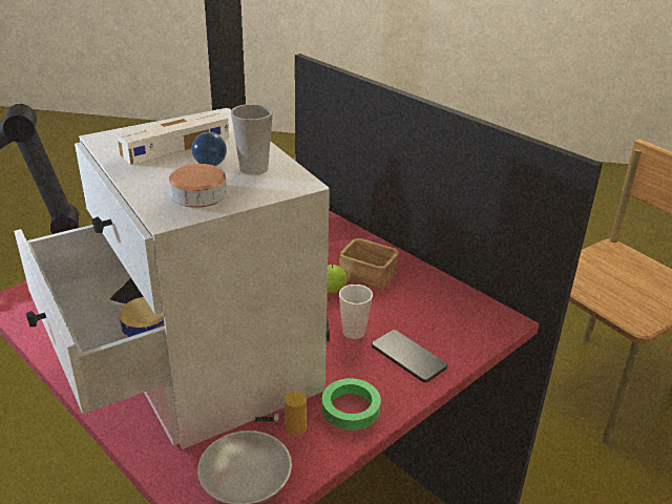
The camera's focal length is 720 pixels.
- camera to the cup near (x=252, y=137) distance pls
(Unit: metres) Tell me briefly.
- About 1.13 m.
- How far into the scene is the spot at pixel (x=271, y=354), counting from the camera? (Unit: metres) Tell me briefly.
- Approximately 1.25 m.
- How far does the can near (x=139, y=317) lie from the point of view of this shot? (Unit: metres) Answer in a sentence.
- The camera is 1.25 m from the can near (x=139, y=317).
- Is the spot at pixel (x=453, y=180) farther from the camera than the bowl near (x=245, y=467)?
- yes
